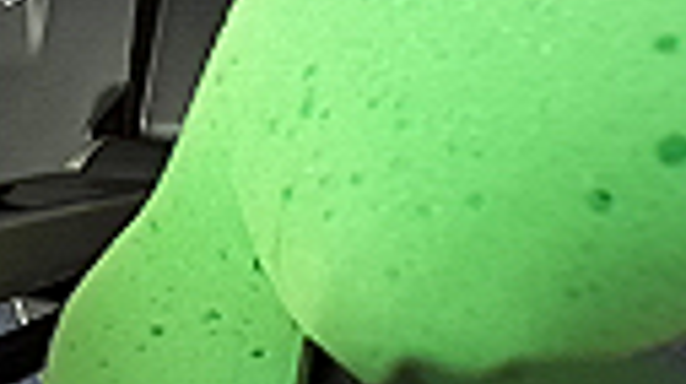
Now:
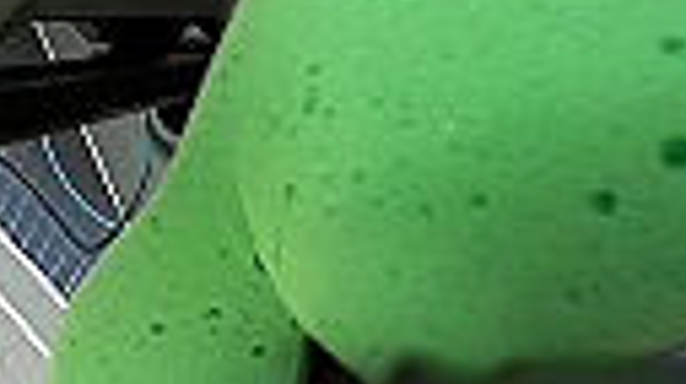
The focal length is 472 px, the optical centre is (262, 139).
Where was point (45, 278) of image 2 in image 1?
out of view
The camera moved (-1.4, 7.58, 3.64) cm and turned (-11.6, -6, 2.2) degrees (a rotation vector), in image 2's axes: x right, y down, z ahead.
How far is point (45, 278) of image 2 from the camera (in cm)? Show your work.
Match in image 1: out of view, so can't triangulate
Depth: about 114.9 cm
